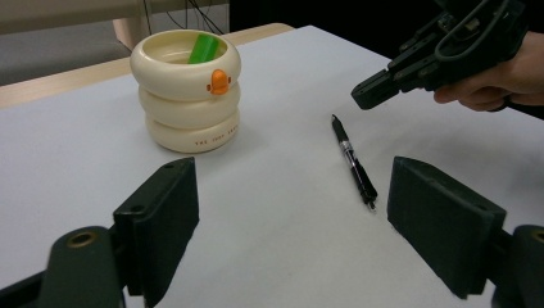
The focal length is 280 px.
depth reading for the cream pot ... 23.8 centimetres
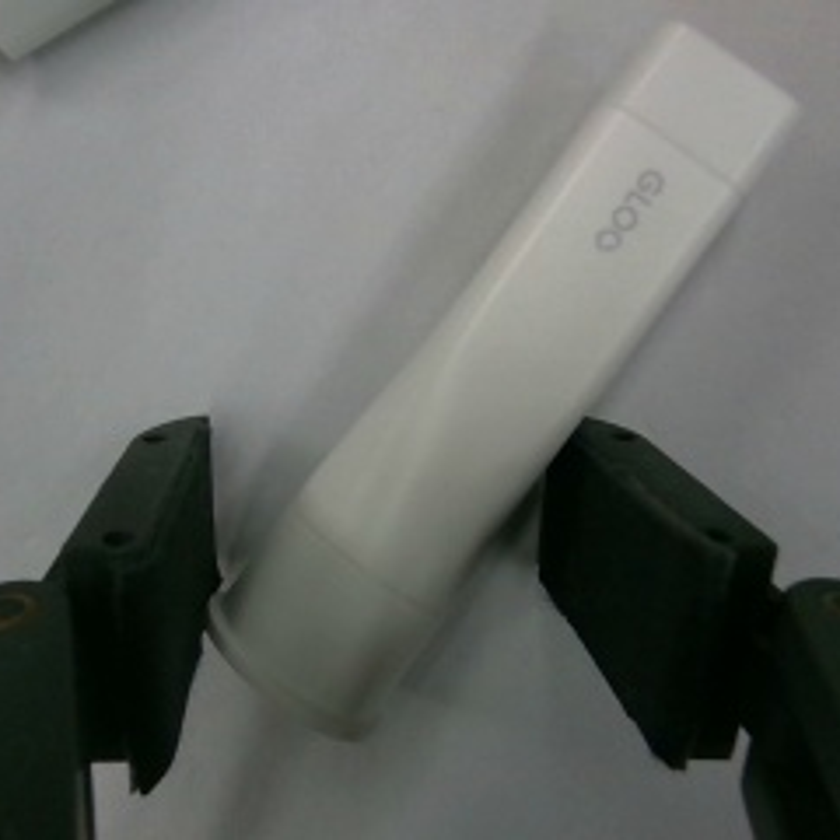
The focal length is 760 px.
depth reading for the white glue stick ... 7.8 centimetres
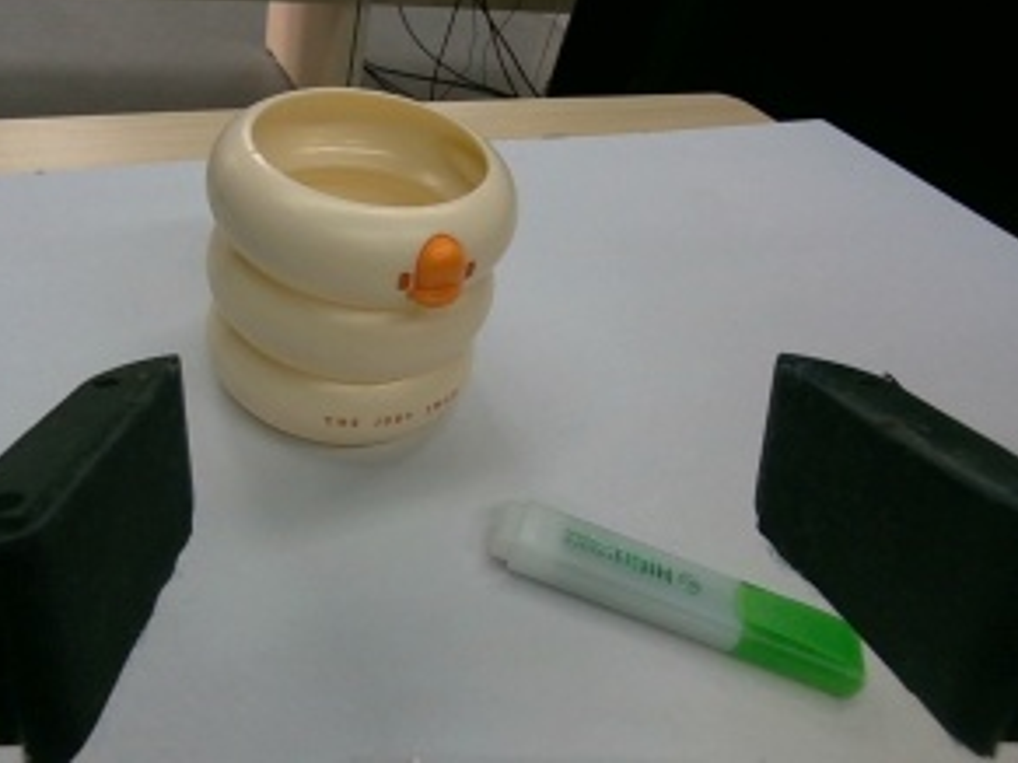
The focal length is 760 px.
depth reading for the green highlighter ... 24.0 centimetres
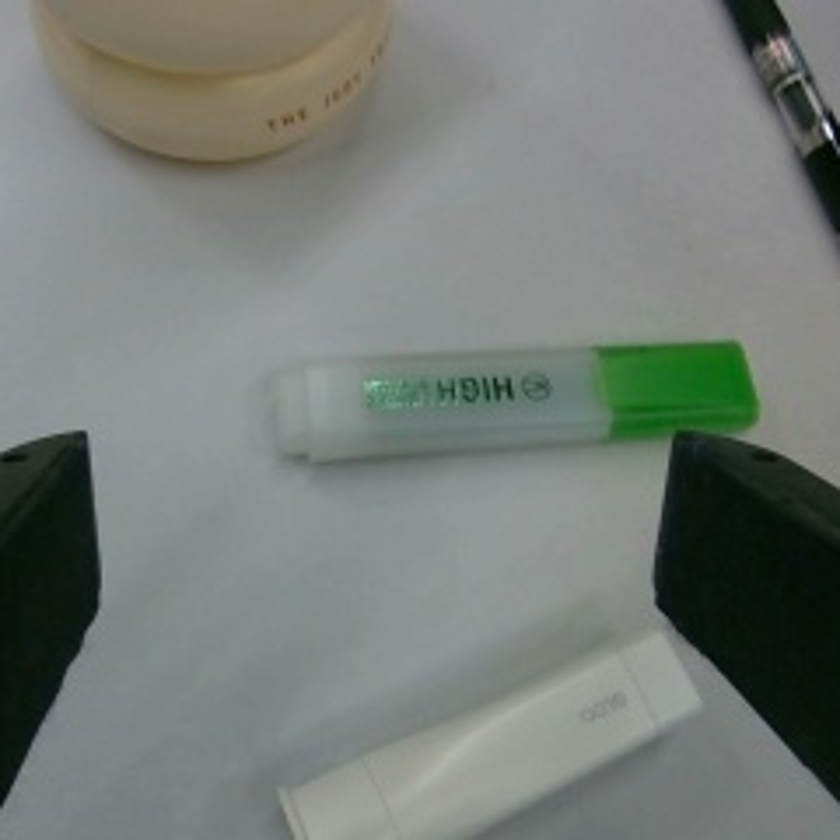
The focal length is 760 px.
depth reading for the highlighter ... 18.5 centimetres
